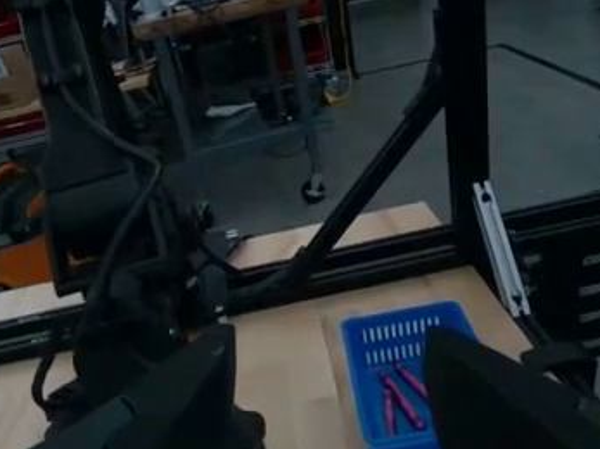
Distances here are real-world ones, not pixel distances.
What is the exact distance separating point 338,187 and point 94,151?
2.41 m

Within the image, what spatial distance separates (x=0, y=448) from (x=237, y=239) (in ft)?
1.30

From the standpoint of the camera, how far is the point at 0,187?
216.2 centimetres

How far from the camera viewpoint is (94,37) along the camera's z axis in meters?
0.43

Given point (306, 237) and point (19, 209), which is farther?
point (19, 209)

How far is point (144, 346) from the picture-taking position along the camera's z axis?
31.9 cm

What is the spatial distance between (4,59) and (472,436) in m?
2.73

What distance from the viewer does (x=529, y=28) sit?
4.81 m

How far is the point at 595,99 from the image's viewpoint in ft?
10.93

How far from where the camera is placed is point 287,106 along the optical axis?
11.093 ft

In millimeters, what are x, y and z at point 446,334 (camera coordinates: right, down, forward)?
(26, 20, 100)

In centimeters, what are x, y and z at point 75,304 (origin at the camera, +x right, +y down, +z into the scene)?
(-30.3, 10.8, 73.8)

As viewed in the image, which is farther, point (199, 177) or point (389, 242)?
point (199, 177)

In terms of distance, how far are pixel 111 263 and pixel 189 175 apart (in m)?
2.83

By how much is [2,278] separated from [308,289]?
1.80 meters

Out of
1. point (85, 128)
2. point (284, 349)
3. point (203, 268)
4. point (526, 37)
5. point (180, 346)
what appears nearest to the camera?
point (180, 346)

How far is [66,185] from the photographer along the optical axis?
14.52 inches

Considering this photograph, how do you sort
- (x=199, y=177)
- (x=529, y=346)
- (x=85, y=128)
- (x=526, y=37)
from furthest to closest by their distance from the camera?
(x=526, y=37)
(x=199, y=177)
(x=529, y=346)
(x=85, y=128)

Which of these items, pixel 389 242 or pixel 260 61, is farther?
pixel 260 61

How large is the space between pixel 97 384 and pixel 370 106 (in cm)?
363.1

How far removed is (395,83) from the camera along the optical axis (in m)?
4.13

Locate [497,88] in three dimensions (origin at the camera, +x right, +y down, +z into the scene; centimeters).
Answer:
(130.0, -89.4, 379.6)

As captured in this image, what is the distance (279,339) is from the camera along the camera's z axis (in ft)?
2.04
